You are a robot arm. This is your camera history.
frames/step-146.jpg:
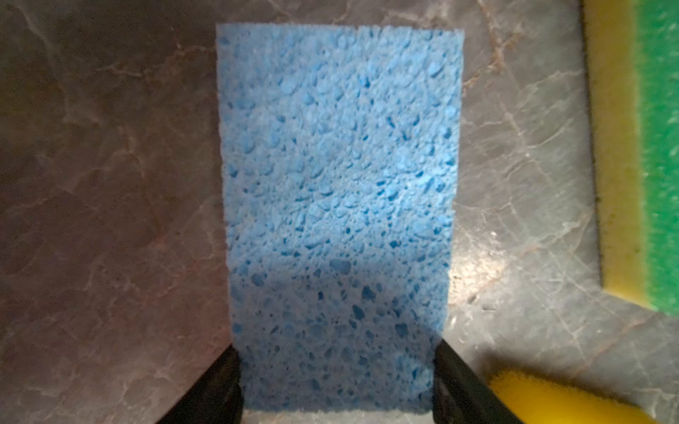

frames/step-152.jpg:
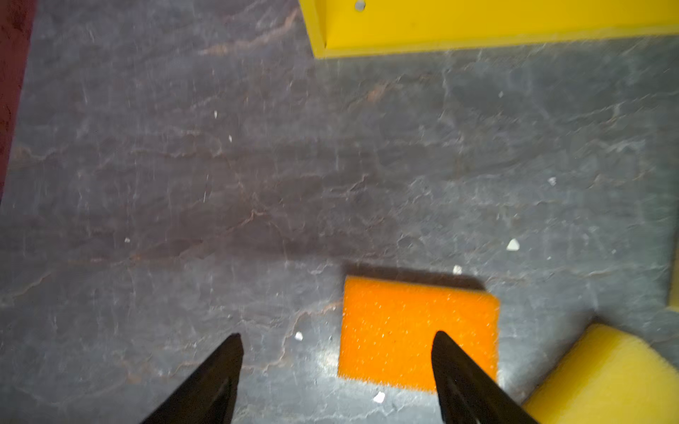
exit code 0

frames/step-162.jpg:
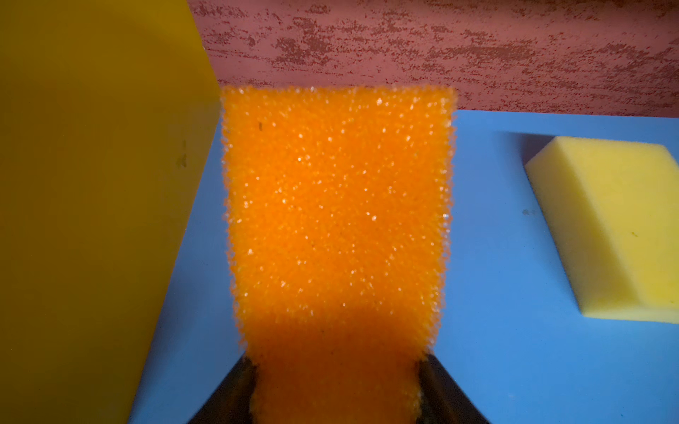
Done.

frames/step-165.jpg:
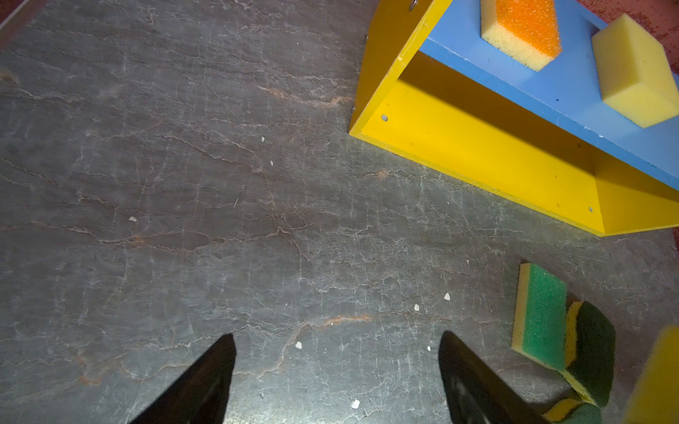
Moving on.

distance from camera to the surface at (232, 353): 9.2 centimetres.
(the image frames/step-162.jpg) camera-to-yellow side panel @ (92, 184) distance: 8.5 centimetres.
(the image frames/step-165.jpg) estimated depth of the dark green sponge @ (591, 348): 32.9 centimetres.
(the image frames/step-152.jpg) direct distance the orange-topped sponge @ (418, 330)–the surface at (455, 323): 2.7 centimetres.
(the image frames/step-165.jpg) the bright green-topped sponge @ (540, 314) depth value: 32.0 centimetres.
